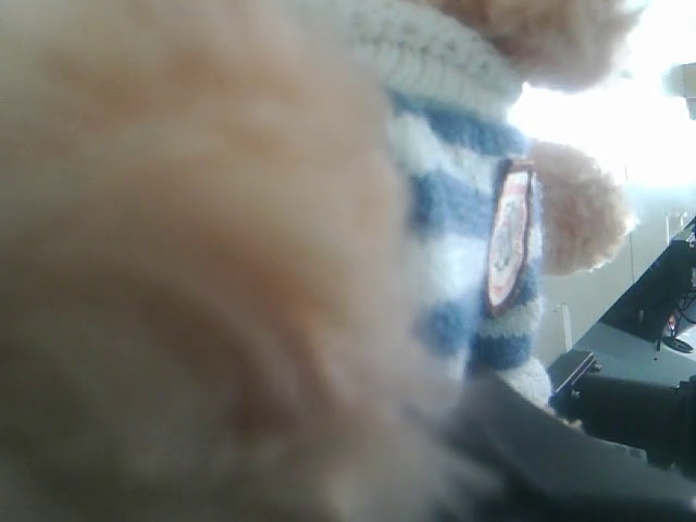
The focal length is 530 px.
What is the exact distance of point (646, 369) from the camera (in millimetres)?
1036

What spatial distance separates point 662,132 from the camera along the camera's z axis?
3.078ft

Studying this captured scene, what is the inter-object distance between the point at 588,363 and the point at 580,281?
109mm

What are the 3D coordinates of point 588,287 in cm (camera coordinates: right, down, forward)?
(28.5, 6.0, 63.3)

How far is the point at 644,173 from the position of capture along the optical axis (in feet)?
2.75

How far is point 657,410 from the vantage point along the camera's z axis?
0.46m

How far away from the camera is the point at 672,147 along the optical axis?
3.264 feet

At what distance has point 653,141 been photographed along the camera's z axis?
88.7 centimetres

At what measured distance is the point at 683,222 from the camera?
3.429 ft

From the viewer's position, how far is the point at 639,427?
46.0 cm

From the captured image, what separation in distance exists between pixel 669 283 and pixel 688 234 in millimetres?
115

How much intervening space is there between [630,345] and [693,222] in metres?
0.29

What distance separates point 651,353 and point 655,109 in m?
0.49

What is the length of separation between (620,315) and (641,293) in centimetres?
8.7

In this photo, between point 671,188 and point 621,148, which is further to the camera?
point 671,188

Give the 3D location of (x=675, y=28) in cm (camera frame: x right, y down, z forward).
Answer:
(64.6, -40.7, 105.8)

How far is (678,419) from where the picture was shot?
44.2cm

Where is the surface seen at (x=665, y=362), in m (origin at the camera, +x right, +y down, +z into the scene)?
(0.629, 0.248, 1.066)

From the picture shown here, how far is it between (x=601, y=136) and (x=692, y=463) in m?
0.40
